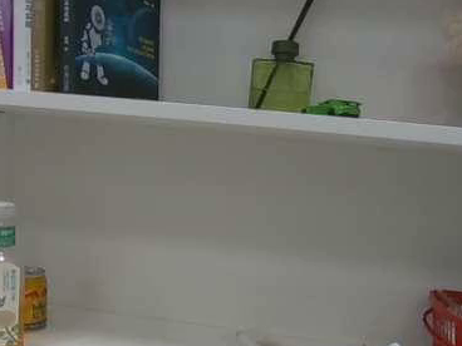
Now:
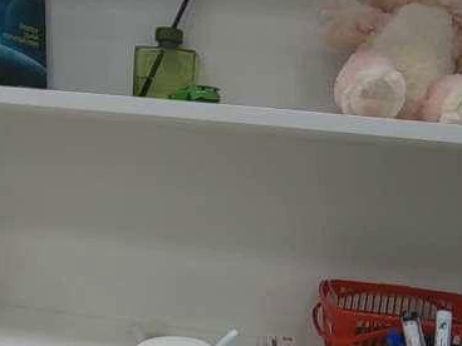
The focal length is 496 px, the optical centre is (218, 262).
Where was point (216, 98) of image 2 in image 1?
[357, 113]
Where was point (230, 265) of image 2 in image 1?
[334, 274]
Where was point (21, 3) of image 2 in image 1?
[141, 16]
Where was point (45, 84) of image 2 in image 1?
[158, 95]
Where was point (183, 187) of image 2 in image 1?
[291, 197]
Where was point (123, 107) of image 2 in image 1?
[275, 122]
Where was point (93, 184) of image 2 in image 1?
[199, 194]
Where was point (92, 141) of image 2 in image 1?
[200, 151]
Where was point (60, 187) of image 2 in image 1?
[166, 196]
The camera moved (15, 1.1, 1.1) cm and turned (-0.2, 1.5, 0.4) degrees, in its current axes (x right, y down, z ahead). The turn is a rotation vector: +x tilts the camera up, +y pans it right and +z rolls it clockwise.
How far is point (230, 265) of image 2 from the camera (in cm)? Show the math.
Same point in image 1: (334, 274)
Lens distortion: small
With the camera's turn undone = (334, 274) rotated by (0.2, -1.5, -0.4) degrees = (320, 271)
Disparity in x = 320 - 230 = 90 px
Pixels from centre = 320 - 218 = 102 px
Depth = (focal length * move right - pixels from centre * move ahead) / disparity = (496 * 15 - 102 * 1.1) / 90 = (7440 - 112.2) / 90 = 7327.8 / 90 = 81.4 cm
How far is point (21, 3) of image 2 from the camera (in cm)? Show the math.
Same point in image 1: (141, 16)
Lens distortion: small
With the camera's turn undone = (141, 16) rotated by (0.2, -1.5, -0.4) degrees = (126, 13)
Disparity in x = 126 - 21 = 105 px
Pixels from centre = 126 - 218 = -92 px
Depth = (focal length * move right - pixels from centre * move ahead) / disparity = (496 * 15 - (-92) * 1.1) / 105 = (7440 - (-101.2)) / 105 = 7541.2 / 105 = 71.8 cm
